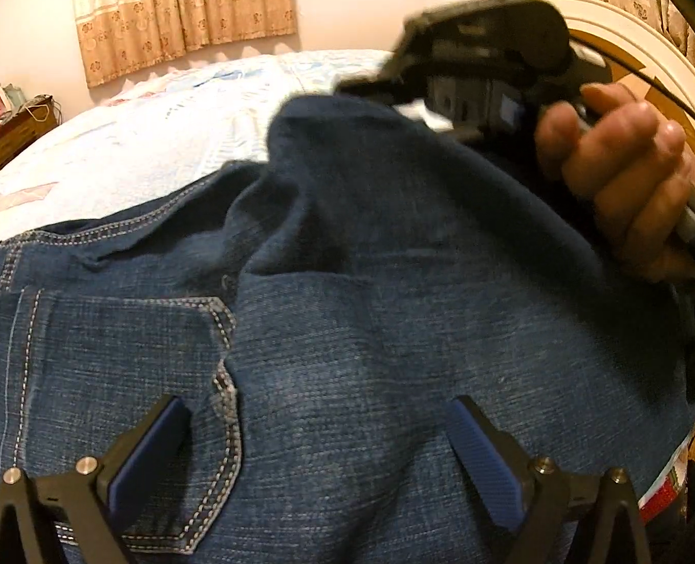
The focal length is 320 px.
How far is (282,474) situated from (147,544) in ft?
0.188

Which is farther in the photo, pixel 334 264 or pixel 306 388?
pixel 334 264

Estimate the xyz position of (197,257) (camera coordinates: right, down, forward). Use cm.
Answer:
(-6.8, -1.2, 13.1)

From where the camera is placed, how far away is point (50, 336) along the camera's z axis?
94 mm

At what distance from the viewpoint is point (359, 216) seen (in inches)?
5.16

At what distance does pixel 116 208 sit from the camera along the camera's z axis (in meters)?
0.182

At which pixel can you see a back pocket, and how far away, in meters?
(120,395), 0.091 meters

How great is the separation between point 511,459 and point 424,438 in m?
0.035

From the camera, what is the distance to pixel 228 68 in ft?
2.325

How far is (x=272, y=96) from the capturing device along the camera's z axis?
38.8cm

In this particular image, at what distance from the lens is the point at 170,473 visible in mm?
79

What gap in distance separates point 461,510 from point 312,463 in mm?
52

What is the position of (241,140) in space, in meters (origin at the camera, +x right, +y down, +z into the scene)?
(-0.094, -0.133, 0.258)

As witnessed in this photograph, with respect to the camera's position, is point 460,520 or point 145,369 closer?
point 460,520

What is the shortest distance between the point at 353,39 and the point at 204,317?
2.438 meters

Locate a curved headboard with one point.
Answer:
[657,62]

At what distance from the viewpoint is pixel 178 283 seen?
0.404 feet

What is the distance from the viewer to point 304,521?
0.221ft

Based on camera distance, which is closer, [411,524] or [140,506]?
[140,506]
